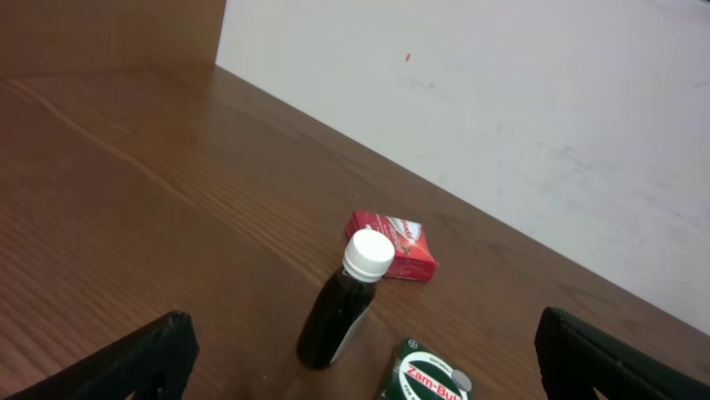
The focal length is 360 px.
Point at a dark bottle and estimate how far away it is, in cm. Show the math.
Location: (346, 296)
Endpoints: (323, 288), (364, 311)
Span in pixels = sqrt((364 - 323)^2 + (311 - 288)^2) = 47 px
Actual span ≈ 3.1 cm
Depth = focal length * actual span / span in pixels = 360 * 3.1 / 47 = 23.7 cm
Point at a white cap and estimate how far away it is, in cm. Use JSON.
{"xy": [368, 257], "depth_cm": 21.7}
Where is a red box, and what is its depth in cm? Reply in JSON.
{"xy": [415, 265], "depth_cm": 37.6}
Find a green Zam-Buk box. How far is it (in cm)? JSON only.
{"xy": [423, 378], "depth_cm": 26.3}
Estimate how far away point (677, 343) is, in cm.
49.6
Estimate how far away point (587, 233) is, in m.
0.568
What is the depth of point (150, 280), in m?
0.276
